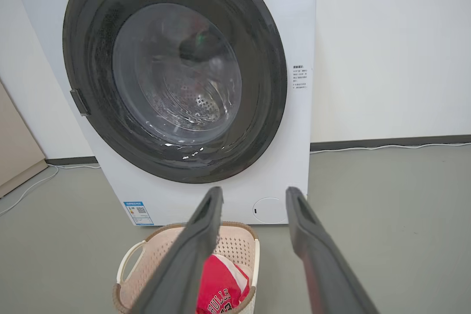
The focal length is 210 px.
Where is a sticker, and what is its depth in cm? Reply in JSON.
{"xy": [300, 73], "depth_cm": 46.5}
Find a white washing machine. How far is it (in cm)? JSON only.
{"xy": [183, 72], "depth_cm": 51.7}
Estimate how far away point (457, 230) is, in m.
0.63
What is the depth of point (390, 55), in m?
0.93
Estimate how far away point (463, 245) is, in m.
0.59
